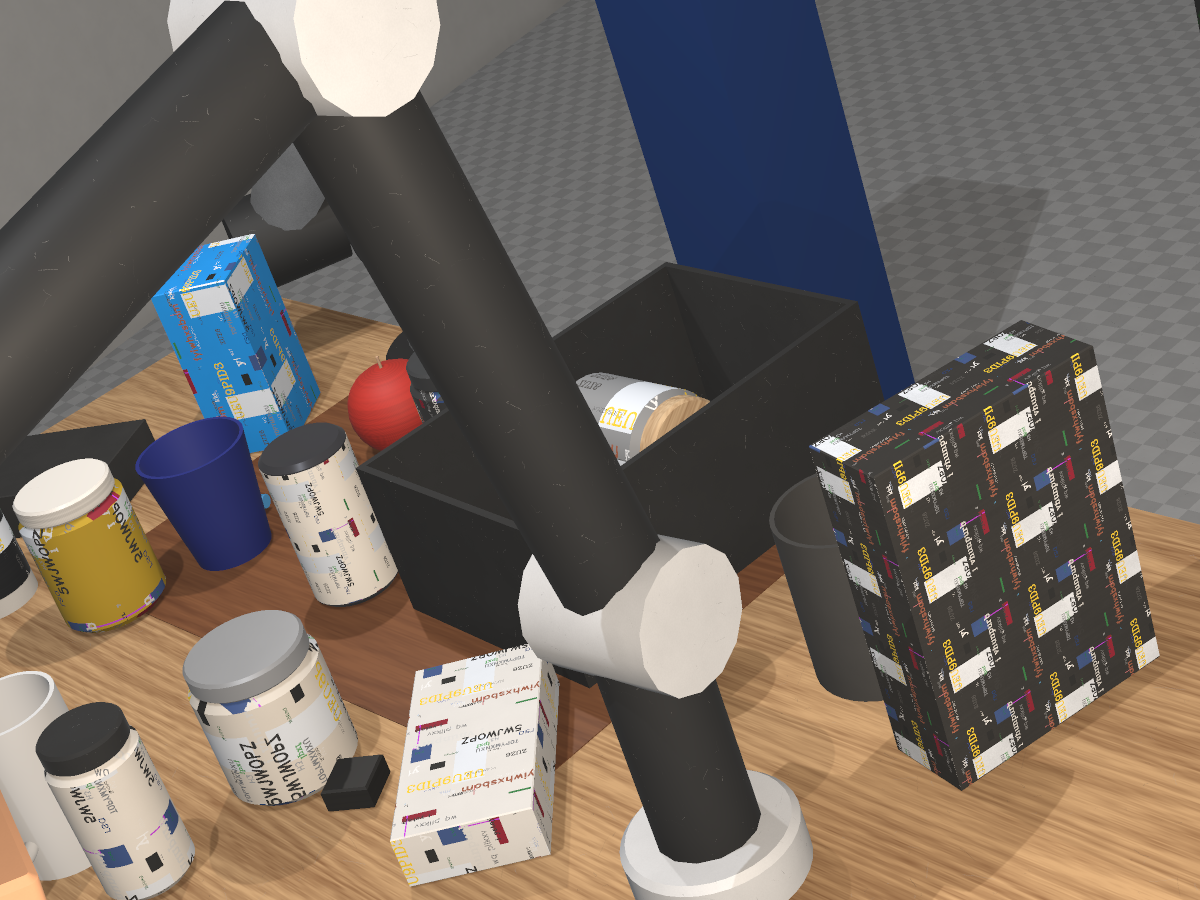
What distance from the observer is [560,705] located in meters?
1.378

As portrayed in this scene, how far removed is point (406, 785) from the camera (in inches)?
50.75

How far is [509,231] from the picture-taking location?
4.443 meters

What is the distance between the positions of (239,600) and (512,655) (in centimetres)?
32.6

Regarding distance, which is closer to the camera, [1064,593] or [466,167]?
[1064,593]

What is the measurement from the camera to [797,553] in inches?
49.14

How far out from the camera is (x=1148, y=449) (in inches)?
119.63

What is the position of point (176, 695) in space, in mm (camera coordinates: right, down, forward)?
(-300, 174, 1531)

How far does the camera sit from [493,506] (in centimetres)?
155.5

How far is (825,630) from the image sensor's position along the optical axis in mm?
1271

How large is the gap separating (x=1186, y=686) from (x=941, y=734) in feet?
0.487

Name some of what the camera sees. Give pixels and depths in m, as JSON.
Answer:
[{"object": "jar", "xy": [89, 546], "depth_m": 1.602}]

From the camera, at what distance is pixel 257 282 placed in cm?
181.1

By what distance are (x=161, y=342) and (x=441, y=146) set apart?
3.650 metres

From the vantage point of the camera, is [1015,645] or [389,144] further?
[1015,645]

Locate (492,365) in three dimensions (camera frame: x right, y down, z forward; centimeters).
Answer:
(-4.9, -3.8, 98.2)

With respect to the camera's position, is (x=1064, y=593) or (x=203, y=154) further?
(x=1064, y=593)

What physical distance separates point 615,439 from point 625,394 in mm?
35
